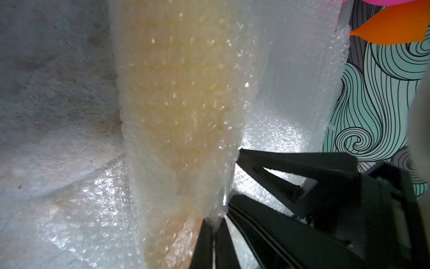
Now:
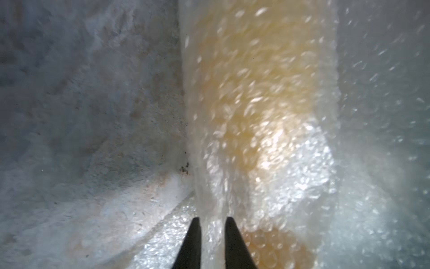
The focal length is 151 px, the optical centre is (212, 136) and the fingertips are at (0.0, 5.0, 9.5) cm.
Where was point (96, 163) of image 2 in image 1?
[39, 82]
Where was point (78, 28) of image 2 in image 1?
out of view
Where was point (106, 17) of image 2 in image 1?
out of view
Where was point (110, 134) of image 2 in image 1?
[60, 53]
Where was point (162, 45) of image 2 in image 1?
out of view
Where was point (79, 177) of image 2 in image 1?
[13, 94]
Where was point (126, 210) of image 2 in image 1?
[76, 143]
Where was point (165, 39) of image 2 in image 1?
out of view
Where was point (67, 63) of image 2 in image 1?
out of view
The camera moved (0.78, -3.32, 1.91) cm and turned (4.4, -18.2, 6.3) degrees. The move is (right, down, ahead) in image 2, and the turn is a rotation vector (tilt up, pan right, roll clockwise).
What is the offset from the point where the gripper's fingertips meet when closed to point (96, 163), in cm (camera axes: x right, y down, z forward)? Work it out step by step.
Match in image 1: (39, 82)
Lens distortion: small, but non-square pixels can throw off triangulation
Estimated depth ~ 11.6 cm
Right of the camera ~ -8.9 cm
Down from the camera ~ 1.9 cm
From the fingertips = (right, down, depth) - fingertips = (-8.9, 1.9, 11.6) - (0.0, 5.0, 9.5) = (-8.9, -3.1, 2.1) cm
If I closed now, would that point be between the fingertips? no
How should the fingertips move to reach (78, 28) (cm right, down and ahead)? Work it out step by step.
Match in image 1: out of view, so can't triangulate
Estimated depth ~ 10.7 cm
Right of the camera ~ -9.5 cm
Down from the camera ~ -7.2 cm
From the fingertips = (right, down, depth) - fingertips = (-9.5, -7.2, 10.7) - (0.0, 5.0, 9.5) = (-9.5, -12.2, 1.2) cm
If I closed now, would that point be between the fingertips? no
